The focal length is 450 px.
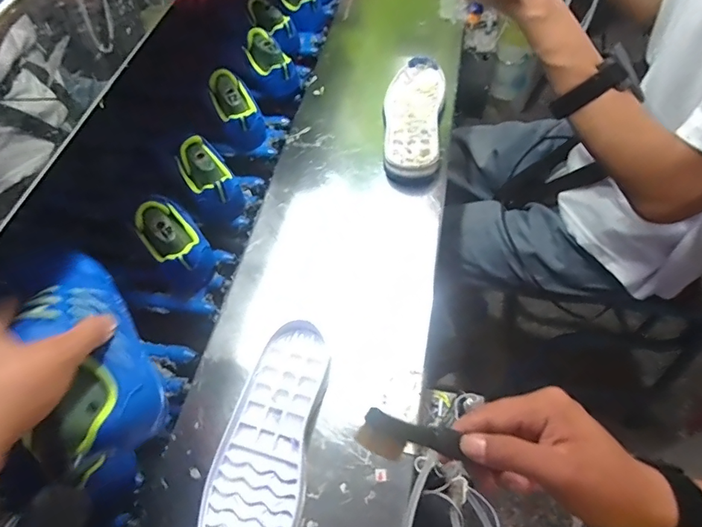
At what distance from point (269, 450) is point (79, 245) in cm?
43.9

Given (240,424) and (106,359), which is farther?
(240,424)

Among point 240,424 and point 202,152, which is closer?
point 240,424

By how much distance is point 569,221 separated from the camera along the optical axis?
65.0cm

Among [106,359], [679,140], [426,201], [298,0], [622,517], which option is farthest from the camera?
[298,0]

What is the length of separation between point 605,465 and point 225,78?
658 millimetres

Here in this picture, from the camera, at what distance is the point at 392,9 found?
947 millimetres

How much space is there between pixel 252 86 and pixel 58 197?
350 mm

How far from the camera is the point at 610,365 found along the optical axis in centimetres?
104.2

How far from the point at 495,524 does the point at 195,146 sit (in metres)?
0.564

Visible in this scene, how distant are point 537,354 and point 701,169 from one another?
2.358 ft

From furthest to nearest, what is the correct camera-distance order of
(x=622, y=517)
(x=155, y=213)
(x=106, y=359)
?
(x=155, y=213) > (x=106, y=359) > (x=622, y=517)

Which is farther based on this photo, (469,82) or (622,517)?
(469,82)

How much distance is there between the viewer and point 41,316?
330mm

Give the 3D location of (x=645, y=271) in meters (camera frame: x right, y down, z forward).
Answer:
(0.387, 0.010, 0.592)

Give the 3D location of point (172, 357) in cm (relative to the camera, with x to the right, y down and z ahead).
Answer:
(-21.3, 11.2, 54.0)

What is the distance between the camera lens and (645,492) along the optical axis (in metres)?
0.277

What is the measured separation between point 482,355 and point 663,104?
0.677m

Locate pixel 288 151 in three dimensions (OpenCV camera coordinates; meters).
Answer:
(-0.091, -0.164, 0.660)

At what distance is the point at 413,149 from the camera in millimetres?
615

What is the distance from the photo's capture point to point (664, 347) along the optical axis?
2.614ft

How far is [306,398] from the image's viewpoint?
44.8 cm

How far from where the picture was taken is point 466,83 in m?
0.922
